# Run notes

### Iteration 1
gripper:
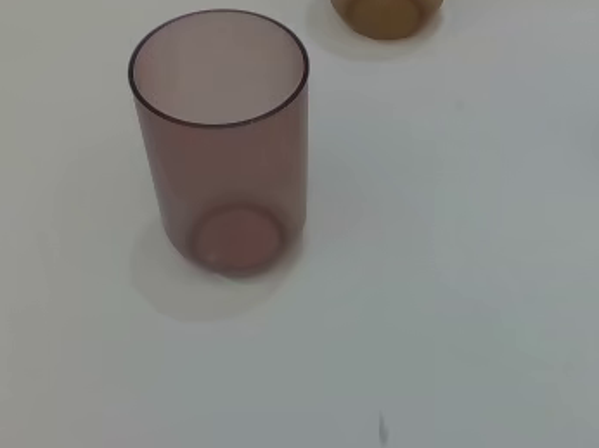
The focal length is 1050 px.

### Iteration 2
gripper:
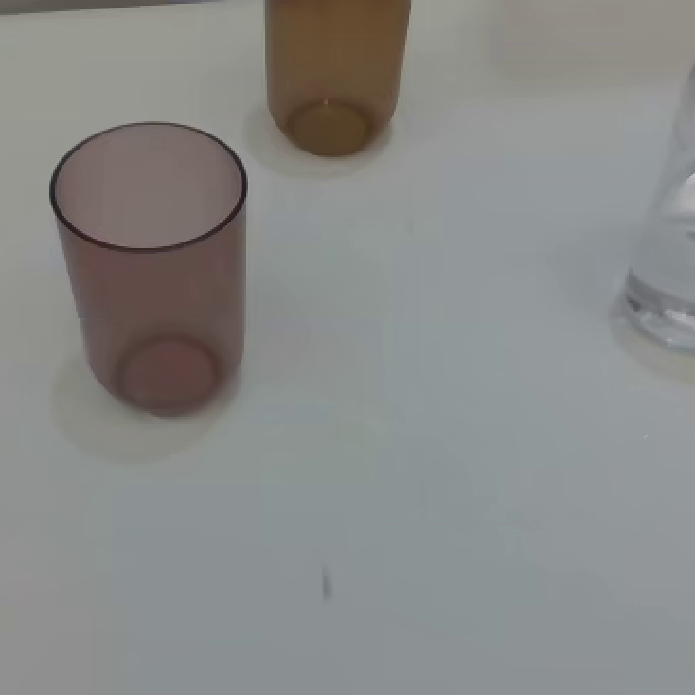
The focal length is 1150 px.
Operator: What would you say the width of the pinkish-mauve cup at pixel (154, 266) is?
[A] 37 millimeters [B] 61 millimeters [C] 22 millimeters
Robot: [B]
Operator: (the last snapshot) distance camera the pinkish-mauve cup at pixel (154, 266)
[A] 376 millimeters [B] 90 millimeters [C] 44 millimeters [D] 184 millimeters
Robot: [A]
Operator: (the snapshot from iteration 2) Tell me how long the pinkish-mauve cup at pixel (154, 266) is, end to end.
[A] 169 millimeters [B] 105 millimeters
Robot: [B]
